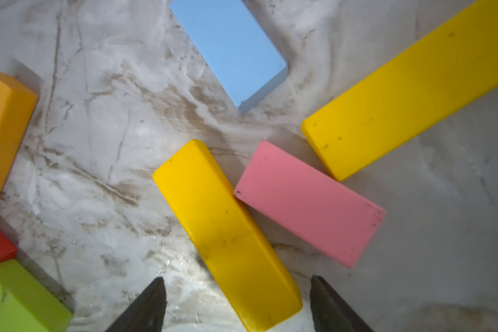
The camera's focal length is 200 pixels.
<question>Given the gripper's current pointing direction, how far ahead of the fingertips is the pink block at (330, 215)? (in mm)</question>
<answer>6</answer>
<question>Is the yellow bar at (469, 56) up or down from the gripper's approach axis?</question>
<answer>up</answer>
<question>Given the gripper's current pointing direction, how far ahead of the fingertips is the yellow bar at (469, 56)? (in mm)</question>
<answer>23</answer>
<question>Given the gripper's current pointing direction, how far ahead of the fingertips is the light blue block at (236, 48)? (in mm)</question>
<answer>43</answer>
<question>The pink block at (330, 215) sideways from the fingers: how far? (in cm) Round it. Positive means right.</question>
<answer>4</answer>
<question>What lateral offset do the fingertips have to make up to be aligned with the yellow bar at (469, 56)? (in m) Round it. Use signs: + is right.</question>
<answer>0.09</answer>
